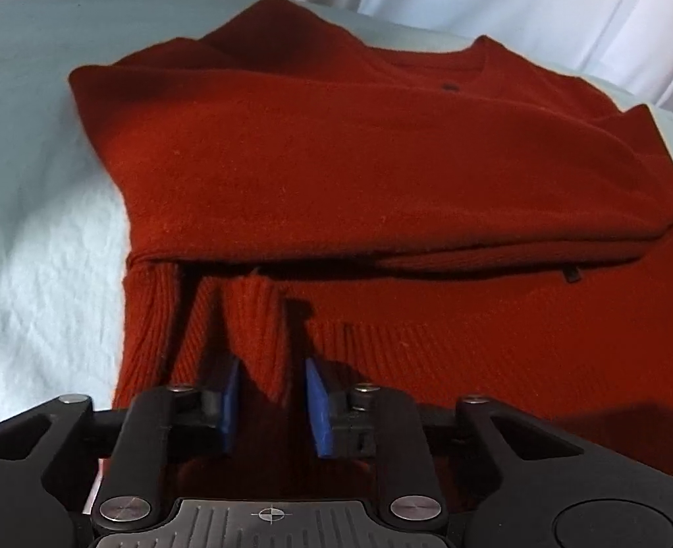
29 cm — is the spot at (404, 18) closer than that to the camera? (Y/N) N
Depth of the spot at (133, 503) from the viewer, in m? 0.062 m
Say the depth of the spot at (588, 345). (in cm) 20.8 cm
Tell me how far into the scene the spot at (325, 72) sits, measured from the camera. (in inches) 11.8 in
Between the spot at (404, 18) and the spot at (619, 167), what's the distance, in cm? 28.4 cm
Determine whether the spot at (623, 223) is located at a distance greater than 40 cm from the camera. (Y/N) N
